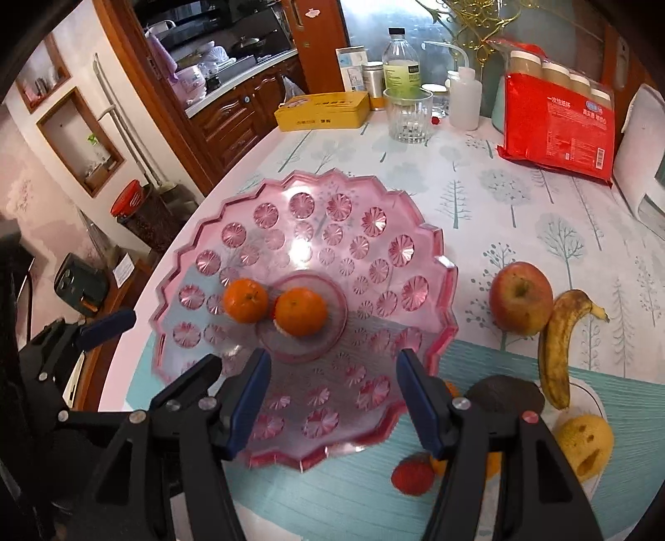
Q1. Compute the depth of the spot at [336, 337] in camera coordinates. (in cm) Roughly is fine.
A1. 24cm.

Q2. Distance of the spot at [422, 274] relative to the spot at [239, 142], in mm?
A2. 1436mm.

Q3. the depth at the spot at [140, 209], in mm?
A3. 895mm.

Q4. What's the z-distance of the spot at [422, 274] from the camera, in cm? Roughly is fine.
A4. 19cm.

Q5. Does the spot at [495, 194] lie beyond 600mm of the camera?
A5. Nope.

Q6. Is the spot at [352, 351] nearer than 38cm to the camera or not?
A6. Yep.

